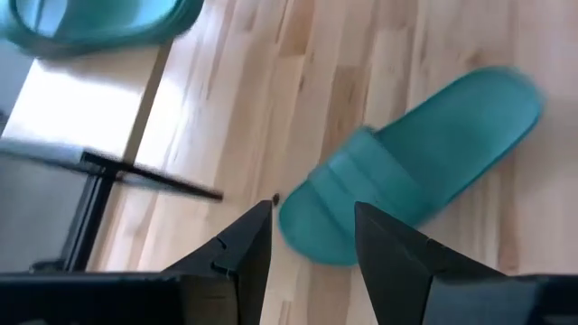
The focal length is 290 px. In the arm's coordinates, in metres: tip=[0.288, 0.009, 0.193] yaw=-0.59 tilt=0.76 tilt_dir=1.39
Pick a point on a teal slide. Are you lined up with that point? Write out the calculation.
Teal slide: at (428, 162)
Spot straight below the gripper: (377, 247)
Gap right in the picture ≈ 0.059 m
Gap up in the picture ≈ 0.077 m
Picture right, in the arm's axes = (cos(yaw), sin(yaw)) = (cos(-0.59), sin(-0.59)) = (0.831, -0.556)
Picture up, in the arm's axes = (-sin(yaw), cos(yaw)) = (0.556, 0.831)
Move = gap right × picture right + gap up × picture up = 0.059 × (0.831, -0.556) + 0.077 × (0.556, 0.831) = (0.092, 0.031) m
New position = tip + move = (0.288, 0.009) + (0.092, 0.031) = (0.380, 0.040) m
Length of the move = √(0.092² + 0.031²) = 0.097 m
Lined up (within 0.02 m)? 0.097 ≥ 0.02, so no
